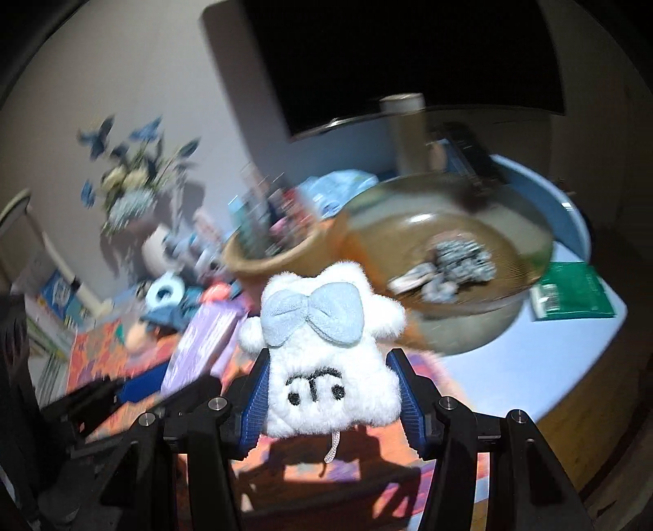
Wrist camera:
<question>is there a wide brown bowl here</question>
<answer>yes</answer>
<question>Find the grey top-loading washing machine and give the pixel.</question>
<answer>I'd need a view that shows the grey top-loading washing machine, and this one doesn't.</answer>
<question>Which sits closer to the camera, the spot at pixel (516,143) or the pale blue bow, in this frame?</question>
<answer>The pale blue bow.</answer>
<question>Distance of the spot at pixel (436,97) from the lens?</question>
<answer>37.9 cm or so.</answer>
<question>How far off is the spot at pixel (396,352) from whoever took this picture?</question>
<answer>About 10.8 cm from the camera.</answer>
